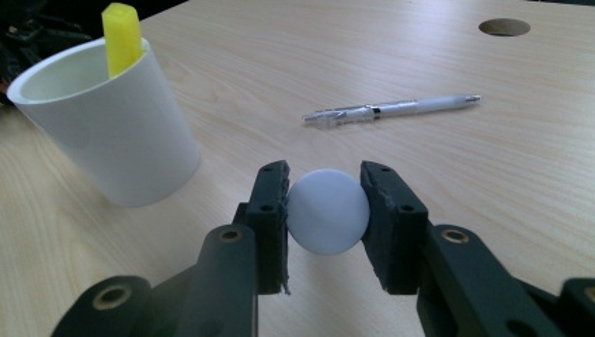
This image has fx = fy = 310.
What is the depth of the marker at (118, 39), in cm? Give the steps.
True size ~ 1.9 cm
Opposite edges: (106, 41), (140, 36)
Apparent size = sqrt((140 - 106)**2 + (41 - 36)**2) = 34 px
Distance = focal length * true size / apparent size = 310 * 1.9 / 34 = 17.3 cm
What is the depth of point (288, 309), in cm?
16.2
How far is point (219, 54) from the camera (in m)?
0.41
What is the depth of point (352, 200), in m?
0.09
